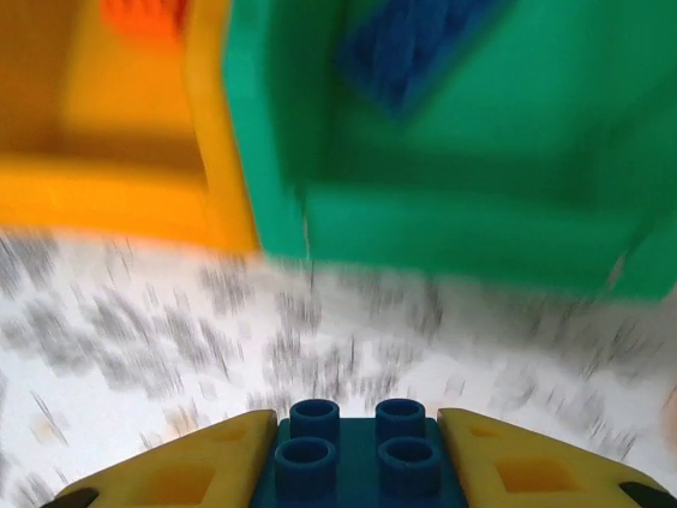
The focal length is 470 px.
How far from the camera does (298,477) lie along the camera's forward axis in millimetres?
70

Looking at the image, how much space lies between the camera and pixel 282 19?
11.5cm

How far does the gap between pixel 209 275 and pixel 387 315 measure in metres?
0.073

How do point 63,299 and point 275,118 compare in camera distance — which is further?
point 63,299

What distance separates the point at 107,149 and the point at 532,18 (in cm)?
17.8

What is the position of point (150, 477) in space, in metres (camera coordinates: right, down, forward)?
(-0.028, 0.033, 0.070)

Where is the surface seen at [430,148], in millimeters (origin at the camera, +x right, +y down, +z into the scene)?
(34, -40, 175)

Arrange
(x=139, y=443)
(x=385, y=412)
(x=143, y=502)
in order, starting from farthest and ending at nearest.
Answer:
1. (x=139, y=443)
2. (x=385, y=412)
3. (x=143, y=502)

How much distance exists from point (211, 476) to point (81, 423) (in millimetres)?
158

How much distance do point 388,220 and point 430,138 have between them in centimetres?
5.7

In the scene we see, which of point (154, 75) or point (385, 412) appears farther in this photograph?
point (154, 75)

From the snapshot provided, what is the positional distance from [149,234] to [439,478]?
125mm

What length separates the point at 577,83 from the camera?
0.168 meters

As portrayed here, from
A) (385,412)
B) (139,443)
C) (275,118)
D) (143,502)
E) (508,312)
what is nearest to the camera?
(143,502)

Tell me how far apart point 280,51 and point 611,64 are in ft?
0.399

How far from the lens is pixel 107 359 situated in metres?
0.194

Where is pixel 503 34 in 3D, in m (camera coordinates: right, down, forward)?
(0.062, -0.083, 0.174)

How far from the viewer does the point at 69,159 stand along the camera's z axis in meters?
0.201

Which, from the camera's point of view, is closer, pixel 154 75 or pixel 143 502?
pixel 143 502

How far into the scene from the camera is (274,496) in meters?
0.071

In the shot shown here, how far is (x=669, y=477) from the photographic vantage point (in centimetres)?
15.2

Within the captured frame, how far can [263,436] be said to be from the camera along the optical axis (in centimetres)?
8.2

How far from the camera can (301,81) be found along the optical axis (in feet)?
0.447
